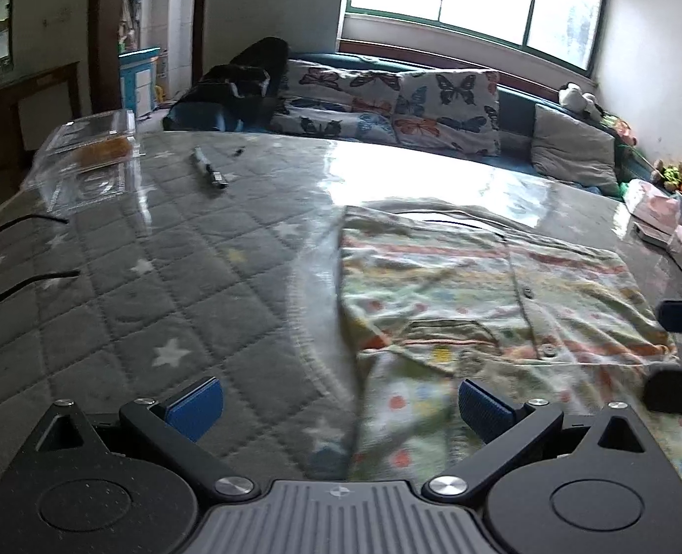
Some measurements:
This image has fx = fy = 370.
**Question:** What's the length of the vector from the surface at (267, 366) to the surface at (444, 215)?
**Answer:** 276 mm

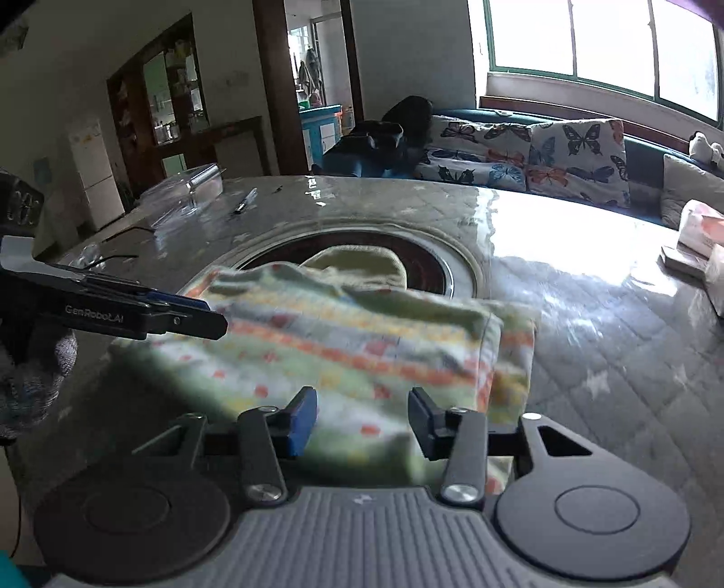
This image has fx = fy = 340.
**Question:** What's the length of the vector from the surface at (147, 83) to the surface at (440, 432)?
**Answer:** 5107 mm

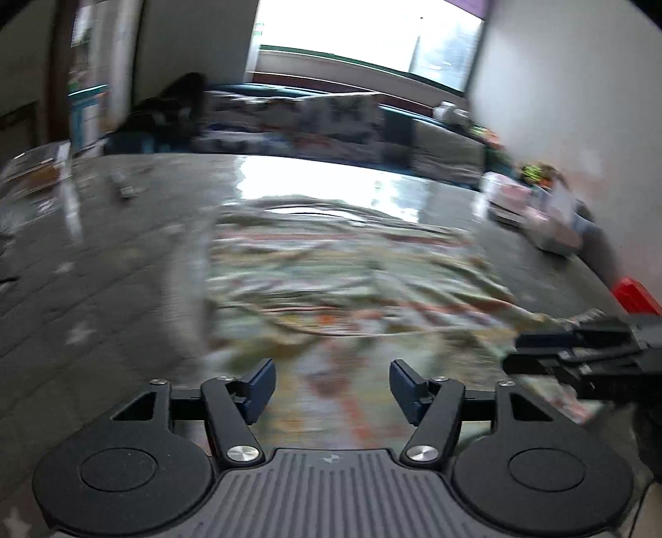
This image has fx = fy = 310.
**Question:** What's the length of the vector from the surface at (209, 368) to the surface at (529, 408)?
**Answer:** 185 mm

